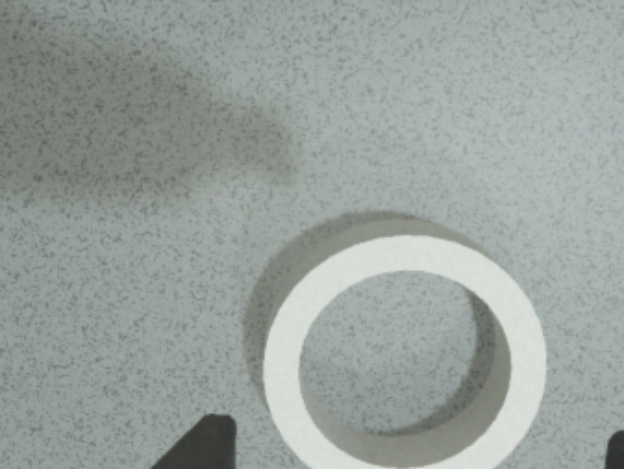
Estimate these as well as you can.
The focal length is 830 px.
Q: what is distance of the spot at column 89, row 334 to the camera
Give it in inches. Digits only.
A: 12.5
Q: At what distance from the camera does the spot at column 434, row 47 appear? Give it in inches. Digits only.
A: 11.5
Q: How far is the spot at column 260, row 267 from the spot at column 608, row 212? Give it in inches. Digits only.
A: 5.1
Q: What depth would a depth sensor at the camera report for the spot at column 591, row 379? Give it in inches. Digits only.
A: 12.9
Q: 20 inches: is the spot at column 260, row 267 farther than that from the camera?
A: No
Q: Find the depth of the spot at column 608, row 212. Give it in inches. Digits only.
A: 12.2
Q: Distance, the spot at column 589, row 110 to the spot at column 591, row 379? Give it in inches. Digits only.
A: 4.1
